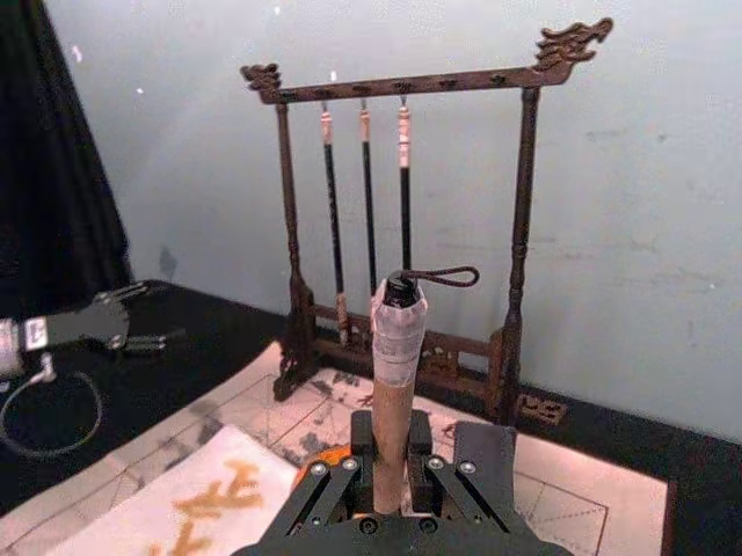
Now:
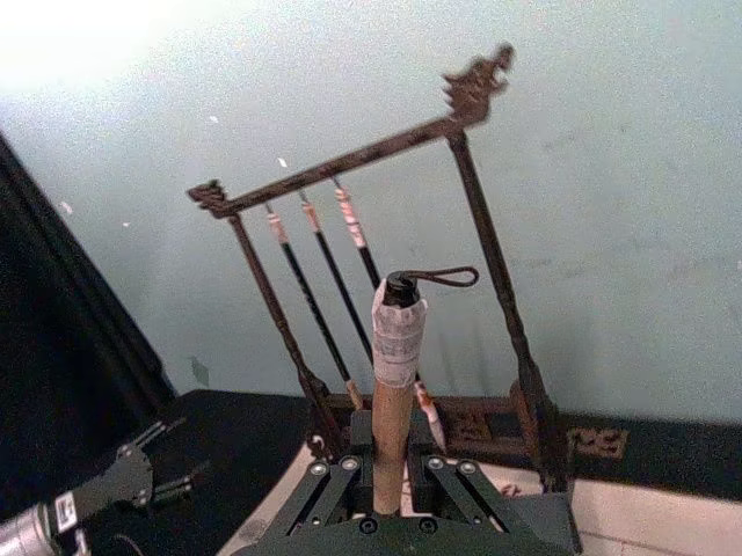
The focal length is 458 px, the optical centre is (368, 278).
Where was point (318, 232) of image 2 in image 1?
[366, 142]
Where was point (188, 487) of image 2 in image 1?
[161, 345]
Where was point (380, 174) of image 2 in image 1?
[427, 114]
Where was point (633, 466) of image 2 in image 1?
[564, 431]
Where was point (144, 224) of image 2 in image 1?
[161, 95]
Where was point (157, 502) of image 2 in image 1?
[129, 350]
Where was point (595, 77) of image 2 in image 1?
[657, 83]
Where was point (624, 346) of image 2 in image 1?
[589, 333]
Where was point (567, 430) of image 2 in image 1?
[518, 392]
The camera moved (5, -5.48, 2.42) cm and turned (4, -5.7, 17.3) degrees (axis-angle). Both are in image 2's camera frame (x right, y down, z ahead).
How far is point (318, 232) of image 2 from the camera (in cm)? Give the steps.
In image 1: (366, 142)
Lens distortion: small
Without the rotation = (366, 142) rotated by (-4, 5.7, -17.3) degrees = (376, 175)
Shift in x = 376 - 318 = 58 px
Pixels from centre = 376 - 368 = 8 px
Depth = (focal length × move right - pixels from centre × move ahead) / shift = (458 × 5 - 8 × 2.42) / 58 = (2290 - 19.36) / 58 = 2270.64 / 58 = 39.1 cm
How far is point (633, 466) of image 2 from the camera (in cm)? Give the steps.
In image 1: (564, 431)
Lens distortion: small
Without the rotation = (564, 431) rotated by (-4, 5.7, -17.3) degrees = (671, 398)
Shift in y = 398 - 466 = -68 px
Pixels from centre = 398 - 278 = 120 px
Depth = (focal length × move down - pixels from centre × move ahead) / shift = (458 × (-5.48) - 120 × 2.42) / (-68) = (-2509.84 - 290.4) / (-68) = -2800.24 / (-68) = 41.2 cm
